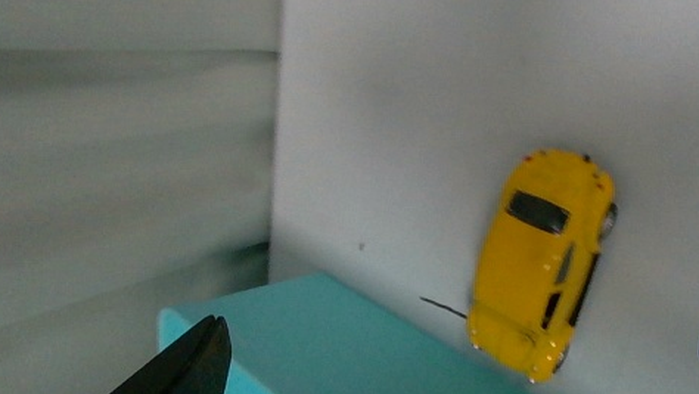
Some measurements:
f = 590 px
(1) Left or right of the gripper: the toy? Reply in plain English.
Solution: Confirmed: right.
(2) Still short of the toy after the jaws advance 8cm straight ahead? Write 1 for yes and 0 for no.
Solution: 1
